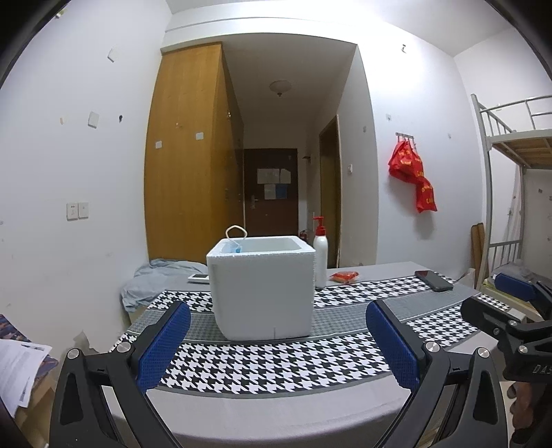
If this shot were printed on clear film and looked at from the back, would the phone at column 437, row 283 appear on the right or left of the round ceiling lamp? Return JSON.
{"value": "left"}
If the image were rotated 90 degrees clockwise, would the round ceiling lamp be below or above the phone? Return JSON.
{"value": "above"}
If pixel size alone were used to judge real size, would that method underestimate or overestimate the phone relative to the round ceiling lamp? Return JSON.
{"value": "overestimate"}
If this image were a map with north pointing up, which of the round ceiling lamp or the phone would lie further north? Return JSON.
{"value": "the round ceiling lamp"}
